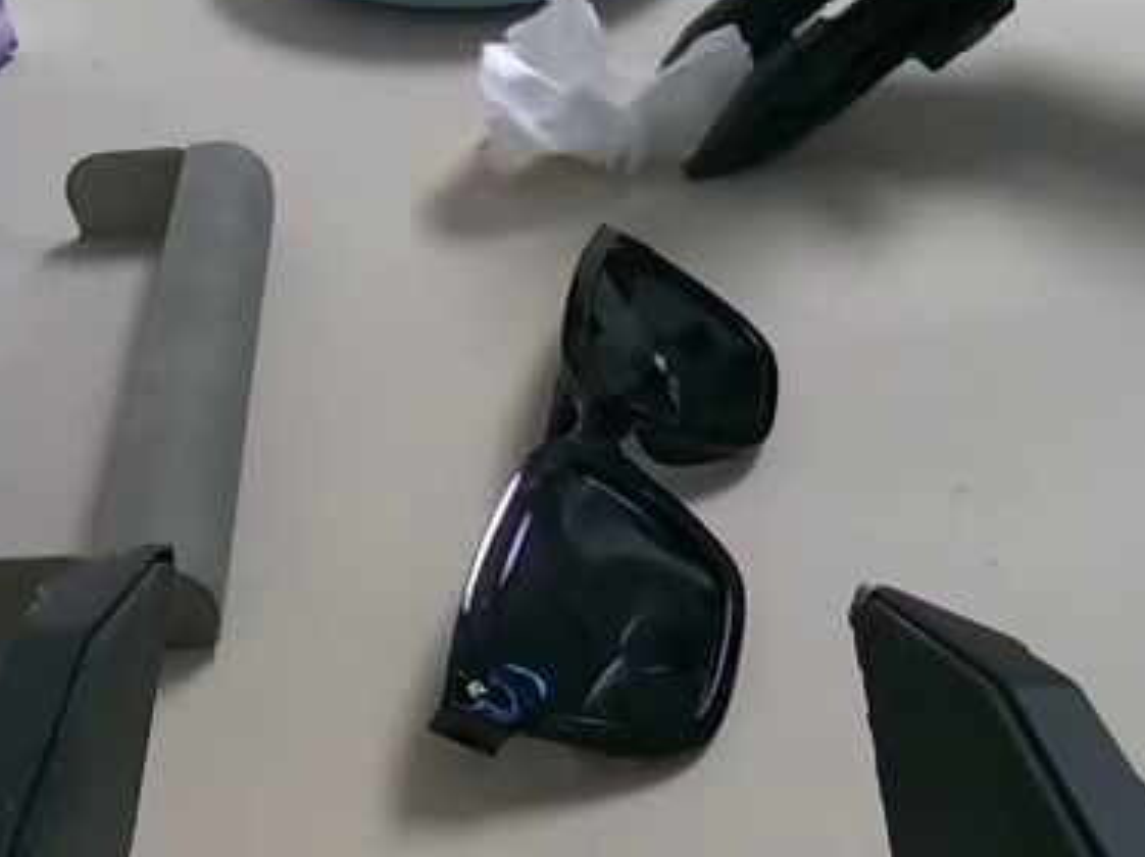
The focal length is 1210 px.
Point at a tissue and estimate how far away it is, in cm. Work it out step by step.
Position in the image: (564, 99)
Opposite edges: (484, 47), (703, 135)
Size in the image = sqrt((703 - 484)**2 + (135 - 47)**2) = 236 px
Physical size ~ 7.1 cm
Depth = focal length * physical size / size in the image = 1210 * 7.1 / 236 = 36.4 cm
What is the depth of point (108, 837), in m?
0.10
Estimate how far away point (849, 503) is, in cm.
27.0
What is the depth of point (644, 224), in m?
0.35
